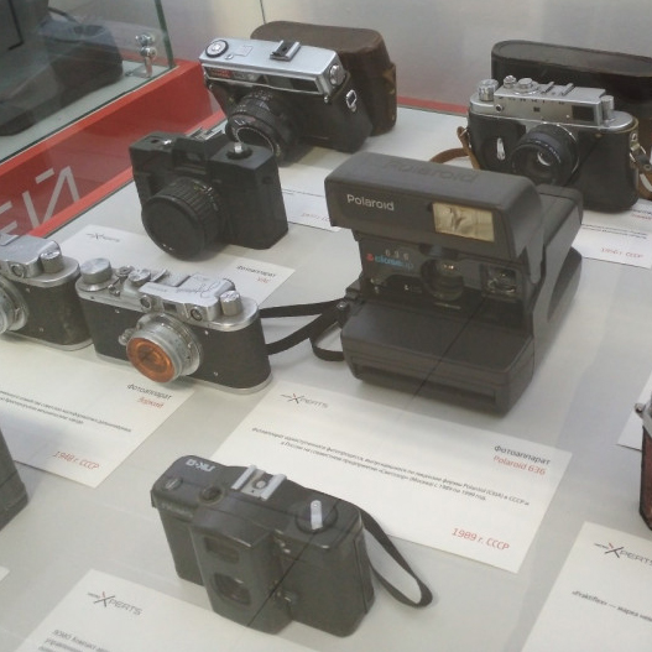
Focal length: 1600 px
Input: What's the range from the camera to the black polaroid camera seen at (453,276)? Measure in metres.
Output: 0.840
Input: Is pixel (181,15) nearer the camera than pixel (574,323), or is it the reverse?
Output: pixel (574,323)
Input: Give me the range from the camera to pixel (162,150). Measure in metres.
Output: 0.986
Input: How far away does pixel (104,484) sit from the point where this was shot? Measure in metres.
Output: 0.814
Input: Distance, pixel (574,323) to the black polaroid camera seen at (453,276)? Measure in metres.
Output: 0.110
